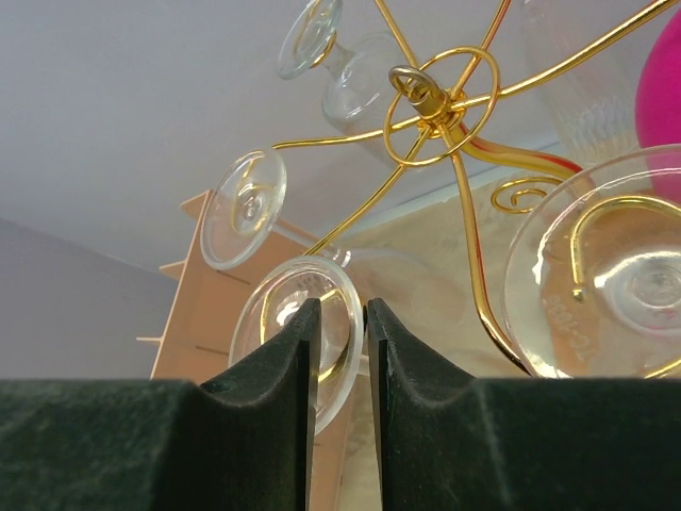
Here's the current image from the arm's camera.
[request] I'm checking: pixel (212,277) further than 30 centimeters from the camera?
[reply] yes
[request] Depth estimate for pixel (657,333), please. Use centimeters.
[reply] 9.5 centimeters
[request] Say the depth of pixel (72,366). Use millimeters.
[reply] 832 millimeters
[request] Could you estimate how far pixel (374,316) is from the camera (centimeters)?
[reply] 12.3 centimeters
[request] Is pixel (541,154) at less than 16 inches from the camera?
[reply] yes
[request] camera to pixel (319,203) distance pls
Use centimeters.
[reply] 67.9 centimeters
